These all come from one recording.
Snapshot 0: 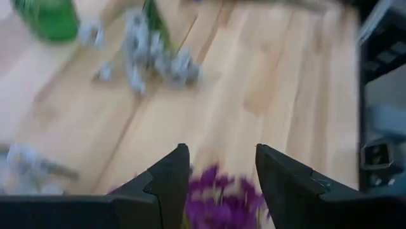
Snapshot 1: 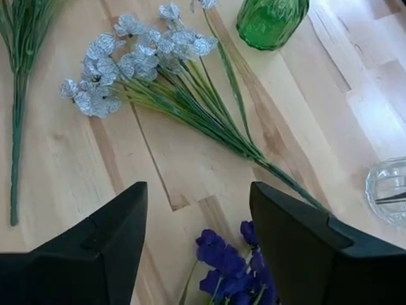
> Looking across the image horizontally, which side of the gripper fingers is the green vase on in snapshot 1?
right
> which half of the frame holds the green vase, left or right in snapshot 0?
left
